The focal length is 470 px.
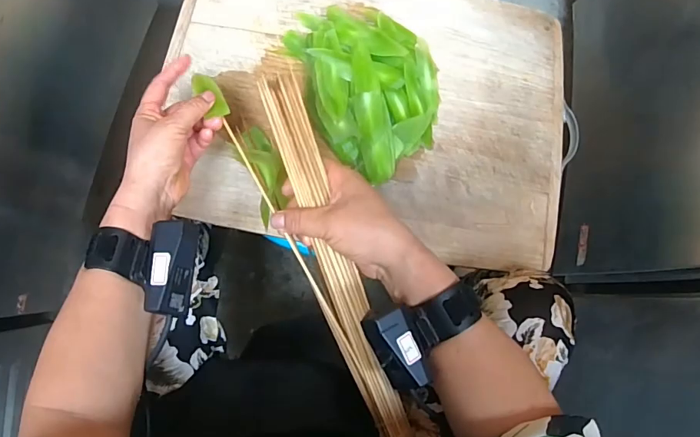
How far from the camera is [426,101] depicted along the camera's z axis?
20.14 inches

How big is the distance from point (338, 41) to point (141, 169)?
0.869 ft

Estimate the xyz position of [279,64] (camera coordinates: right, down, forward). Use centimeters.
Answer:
(-8.0, -17.5, 51.8)

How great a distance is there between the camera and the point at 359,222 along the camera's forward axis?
0.361 metres

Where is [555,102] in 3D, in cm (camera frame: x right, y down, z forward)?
(26.5, -13.8, 55.0)

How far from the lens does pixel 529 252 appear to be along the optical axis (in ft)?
1.729

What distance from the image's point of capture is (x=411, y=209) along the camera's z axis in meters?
0.515

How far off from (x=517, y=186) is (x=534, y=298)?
0.550ft

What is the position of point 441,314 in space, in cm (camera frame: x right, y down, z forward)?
(7.0, 7.4, 35.3)

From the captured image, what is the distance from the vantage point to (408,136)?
19.58 inches

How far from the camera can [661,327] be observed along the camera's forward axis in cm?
47.7

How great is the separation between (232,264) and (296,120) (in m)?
0.502

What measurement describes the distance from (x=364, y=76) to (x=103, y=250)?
313mm

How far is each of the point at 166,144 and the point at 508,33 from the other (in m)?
0.437

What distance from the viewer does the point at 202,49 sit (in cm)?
51.3

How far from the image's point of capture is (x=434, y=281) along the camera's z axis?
1.179 feet

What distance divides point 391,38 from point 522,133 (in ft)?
0.646

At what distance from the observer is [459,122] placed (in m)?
0.531
